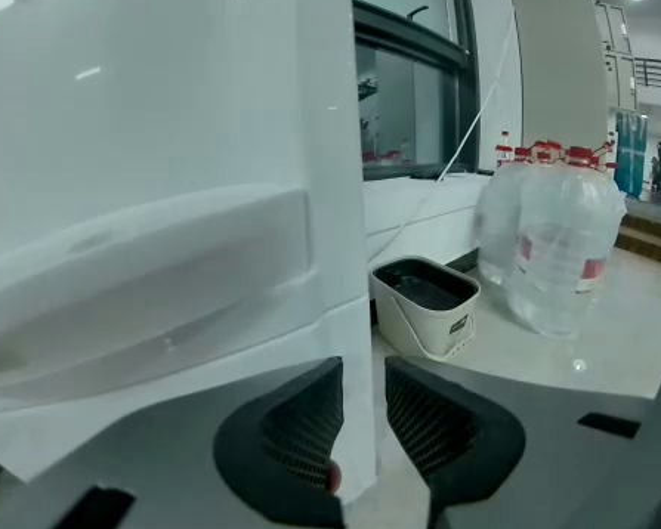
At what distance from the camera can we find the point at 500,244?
64.2 centimetres

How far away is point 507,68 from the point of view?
64.9 cm

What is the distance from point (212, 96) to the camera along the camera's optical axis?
7.1cm

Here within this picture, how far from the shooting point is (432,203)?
23.63 inches

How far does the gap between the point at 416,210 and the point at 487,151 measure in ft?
2.692

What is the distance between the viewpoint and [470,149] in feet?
3.300

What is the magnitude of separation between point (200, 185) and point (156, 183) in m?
0.018

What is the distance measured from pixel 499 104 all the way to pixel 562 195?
32.09 inches

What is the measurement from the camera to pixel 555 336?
1.412 feet

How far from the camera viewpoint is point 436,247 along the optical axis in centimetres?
66.9

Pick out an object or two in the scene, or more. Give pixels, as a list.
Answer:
- white cabinet door (150,167)

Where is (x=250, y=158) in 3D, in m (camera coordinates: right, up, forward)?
(-0.033, 0.041, 0.082)

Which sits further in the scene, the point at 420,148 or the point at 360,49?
the point at 420,148

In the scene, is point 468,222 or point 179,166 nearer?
point 179,166

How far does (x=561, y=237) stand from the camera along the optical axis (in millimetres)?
375

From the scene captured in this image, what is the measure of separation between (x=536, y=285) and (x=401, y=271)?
38.7 centimetres

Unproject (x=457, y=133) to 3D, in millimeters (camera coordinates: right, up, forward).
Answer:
(711, 748, 1023)

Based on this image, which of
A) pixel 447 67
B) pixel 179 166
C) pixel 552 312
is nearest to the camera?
pixel 179 166
